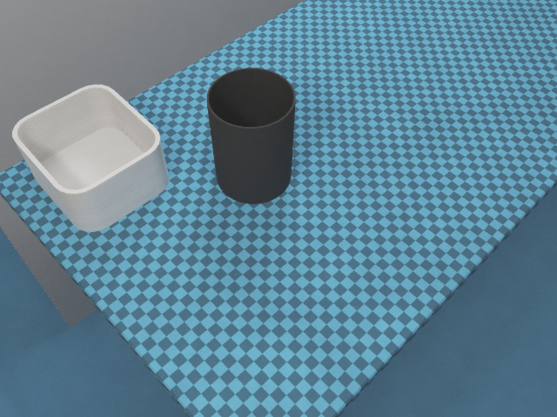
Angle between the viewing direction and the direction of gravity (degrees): 36°
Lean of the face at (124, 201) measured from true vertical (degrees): 0°
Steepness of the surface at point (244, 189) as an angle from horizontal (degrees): 89°
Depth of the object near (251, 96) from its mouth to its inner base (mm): 141 mm
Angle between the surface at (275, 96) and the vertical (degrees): 0°
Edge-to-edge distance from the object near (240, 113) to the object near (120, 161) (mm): 65 mm
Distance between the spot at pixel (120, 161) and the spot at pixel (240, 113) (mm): 188 mm
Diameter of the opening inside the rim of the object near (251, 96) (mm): 102 mm
